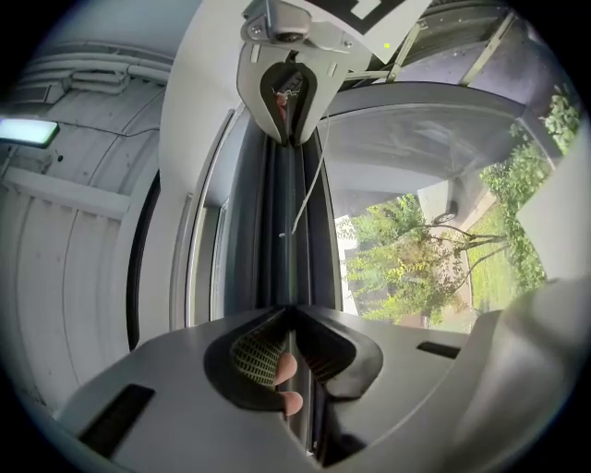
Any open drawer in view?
no

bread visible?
no

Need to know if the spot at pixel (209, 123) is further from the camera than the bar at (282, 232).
yes

